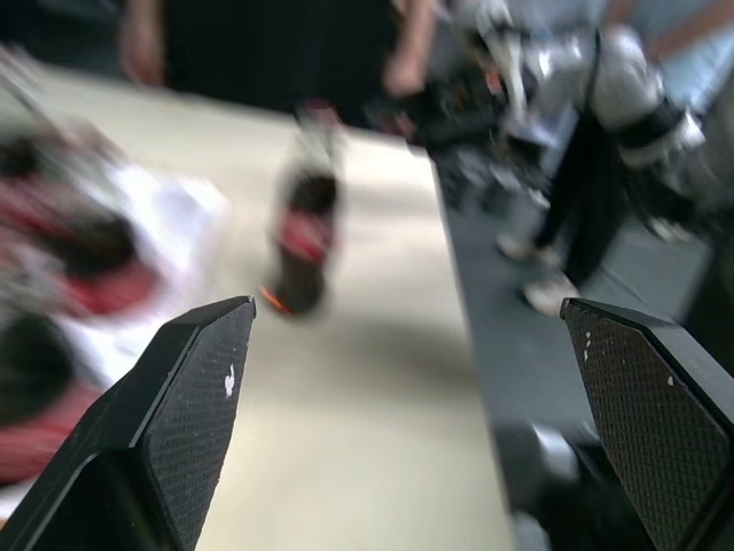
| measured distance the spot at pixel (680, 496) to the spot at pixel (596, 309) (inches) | 1.4 |
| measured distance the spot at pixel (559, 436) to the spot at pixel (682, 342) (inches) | 18.2 |
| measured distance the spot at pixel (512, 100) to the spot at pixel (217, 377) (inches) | 15.8 |
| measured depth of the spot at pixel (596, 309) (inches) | 3.5 |
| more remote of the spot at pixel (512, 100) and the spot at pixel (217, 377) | spot at pixel (512, 100) |
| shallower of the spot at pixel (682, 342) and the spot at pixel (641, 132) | spot at pixel (682, 342) |
